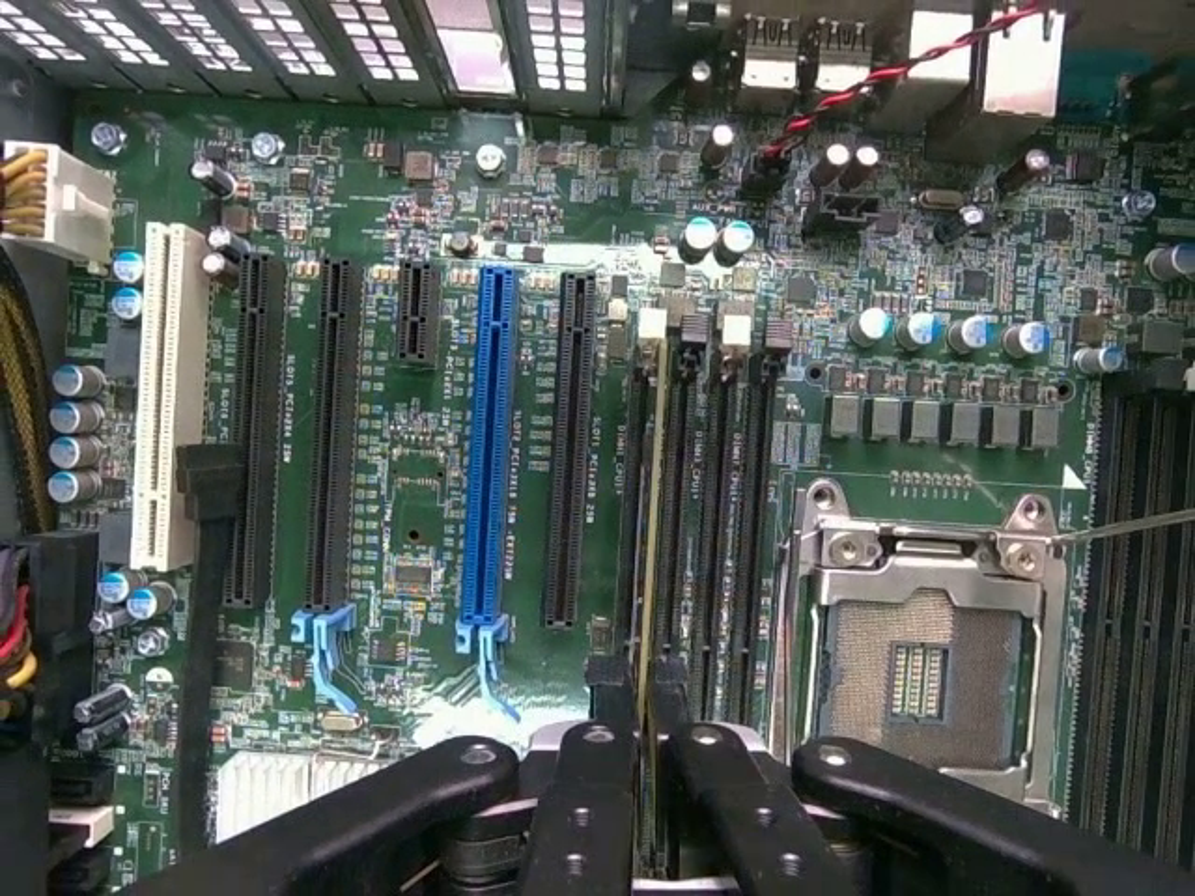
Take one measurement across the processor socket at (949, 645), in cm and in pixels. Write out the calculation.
Physical span ≈ 7.7 cm
Edge pixels: (777, 633), (1062, 654)
Span in the image = √((1062 - 777)² + (654 - 633)²) = 286 px
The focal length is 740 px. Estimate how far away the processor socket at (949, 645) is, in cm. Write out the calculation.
Depth = focal length × physical span / span in the image = 740 × 7.7 / 286 = 19.9 cm
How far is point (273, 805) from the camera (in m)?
0.188
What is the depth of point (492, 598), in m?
0.187
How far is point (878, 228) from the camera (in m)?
0.193
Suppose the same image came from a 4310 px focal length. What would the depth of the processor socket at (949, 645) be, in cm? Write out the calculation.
Depth = focal length × physical span / span in the image = 4310 × 7.7 / 286 = 116.0 cm
